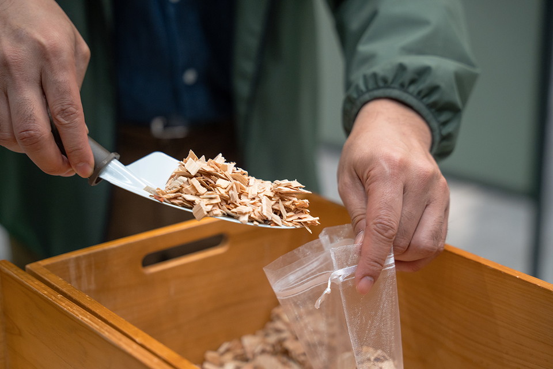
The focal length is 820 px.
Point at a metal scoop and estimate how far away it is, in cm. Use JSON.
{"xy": [139, 174], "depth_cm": 68.8}
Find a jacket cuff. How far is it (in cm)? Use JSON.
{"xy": [397, 96], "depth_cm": 74.3}
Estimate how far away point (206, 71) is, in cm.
95.5
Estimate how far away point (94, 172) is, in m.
0.66
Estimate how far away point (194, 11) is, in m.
0.93
